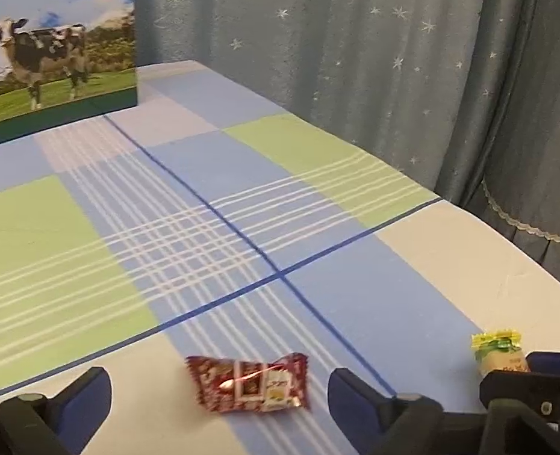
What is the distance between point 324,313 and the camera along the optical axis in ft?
0.763

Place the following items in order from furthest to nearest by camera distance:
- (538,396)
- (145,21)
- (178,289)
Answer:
(145,21)
(178,289)
(538,396)

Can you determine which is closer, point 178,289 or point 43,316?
point 43,316

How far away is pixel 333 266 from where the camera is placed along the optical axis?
0.263 metres

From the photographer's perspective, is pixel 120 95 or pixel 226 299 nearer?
pixel 226 299

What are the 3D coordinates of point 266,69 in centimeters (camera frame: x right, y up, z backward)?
(-1.8, 27.0, -73.7)

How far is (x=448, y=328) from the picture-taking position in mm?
234

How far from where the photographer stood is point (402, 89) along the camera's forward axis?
3.250 feet

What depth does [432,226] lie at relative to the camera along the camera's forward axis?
1.015 feet

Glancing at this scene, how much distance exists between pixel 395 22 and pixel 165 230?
85.3cm

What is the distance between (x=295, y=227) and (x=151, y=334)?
0.120 meters

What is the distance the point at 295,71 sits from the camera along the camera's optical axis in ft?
2.563

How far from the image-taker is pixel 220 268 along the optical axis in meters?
0.249

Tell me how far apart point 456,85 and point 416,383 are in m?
0.946

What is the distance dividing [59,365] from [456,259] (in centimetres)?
24.4

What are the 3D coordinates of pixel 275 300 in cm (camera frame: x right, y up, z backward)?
(-0.2, -3.8, -23.5)

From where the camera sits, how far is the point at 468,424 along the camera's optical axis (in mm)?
87

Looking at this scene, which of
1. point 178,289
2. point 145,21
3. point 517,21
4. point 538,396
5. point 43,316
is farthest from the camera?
point 517,21

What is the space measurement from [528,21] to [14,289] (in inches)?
50.28

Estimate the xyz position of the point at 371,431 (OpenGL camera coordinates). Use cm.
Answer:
(2.5, -5.1, -10.5)

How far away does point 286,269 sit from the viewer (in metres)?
0.255

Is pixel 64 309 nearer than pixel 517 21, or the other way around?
pixel 64 309

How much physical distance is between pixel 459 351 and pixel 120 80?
0.371 metres
